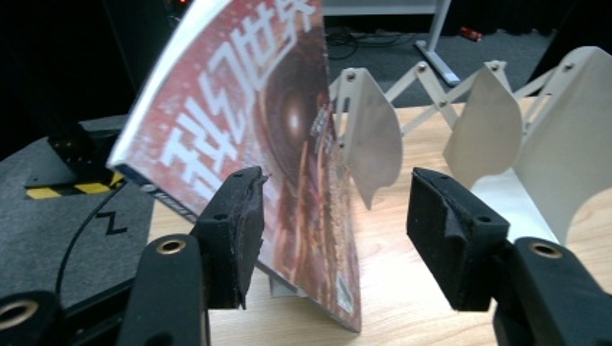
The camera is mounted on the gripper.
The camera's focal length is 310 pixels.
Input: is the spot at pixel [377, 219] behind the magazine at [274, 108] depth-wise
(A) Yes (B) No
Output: (A)
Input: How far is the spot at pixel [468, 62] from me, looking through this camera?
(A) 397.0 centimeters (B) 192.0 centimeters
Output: (B)
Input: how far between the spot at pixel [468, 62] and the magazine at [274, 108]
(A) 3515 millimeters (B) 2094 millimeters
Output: (B)
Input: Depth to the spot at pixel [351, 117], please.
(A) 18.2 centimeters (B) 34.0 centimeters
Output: (B)
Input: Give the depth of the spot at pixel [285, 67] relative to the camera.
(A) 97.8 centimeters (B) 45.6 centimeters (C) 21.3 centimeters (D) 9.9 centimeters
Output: (C)
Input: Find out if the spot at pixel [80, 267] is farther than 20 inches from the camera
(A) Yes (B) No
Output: (A)
